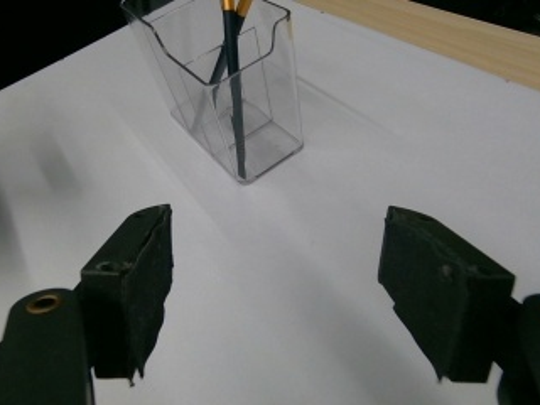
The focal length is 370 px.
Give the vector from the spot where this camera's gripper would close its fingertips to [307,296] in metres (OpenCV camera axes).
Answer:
(0.021, 0.044, 0.096)

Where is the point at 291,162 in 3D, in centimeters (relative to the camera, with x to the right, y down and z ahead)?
(1.5, -2.9, 27.2)

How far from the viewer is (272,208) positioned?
24.9 cm

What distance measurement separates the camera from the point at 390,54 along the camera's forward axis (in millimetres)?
335

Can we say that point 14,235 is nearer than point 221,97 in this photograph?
No

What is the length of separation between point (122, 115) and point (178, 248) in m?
0.175

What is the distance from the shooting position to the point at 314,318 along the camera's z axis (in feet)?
0.657

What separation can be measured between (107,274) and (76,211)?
0.243m

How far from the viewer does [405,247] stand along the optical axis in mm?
91

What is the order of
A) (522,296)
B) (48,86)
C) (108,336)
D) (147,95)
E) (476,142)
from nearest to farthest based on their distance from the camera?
(108,336)
(522,296)
(476,142)
(147,95)
(48,86)

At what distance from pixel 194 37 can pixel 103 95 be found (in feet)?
0.527

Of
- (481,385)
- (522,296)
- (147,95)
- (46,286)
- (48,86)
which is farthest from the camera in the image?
(48,86)

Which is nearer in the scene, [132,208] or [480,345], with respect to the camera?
[480,345]

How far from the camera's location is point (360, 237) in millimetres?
227

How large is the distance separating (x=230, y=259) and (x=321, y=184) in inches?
3.18

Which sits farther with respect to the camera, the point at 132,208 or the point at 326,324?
the point at 132,208

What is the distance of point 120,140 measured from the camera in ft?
1.049

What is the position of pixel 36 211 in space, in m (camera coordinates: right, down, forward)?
(-0.190, 0.008, 0.282)

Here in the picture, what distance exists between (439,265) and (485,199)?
0.587 ft

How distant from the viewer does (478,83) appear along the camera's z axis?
0.965 ft

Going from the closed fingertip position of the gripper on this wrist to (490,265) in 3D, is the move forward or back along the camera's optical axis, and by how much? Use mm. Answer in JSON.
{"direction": "back", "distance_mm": 40}

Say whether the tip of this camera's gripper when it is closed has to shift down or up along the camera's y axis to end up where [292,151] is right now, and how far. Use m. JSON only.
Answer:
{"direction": "up", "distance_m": 0.047}

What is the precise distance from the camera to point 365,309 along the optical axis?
0.654ft

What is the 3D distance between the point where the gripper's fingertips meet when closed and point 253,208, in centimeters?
13.9

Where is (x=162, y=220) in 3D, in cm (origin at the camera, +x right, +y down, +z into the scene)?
(-2.7, 0.4, 8.9)

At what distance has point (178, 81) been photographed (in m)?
0.240

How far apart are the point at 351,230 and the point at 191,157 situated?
14.0 centimetres
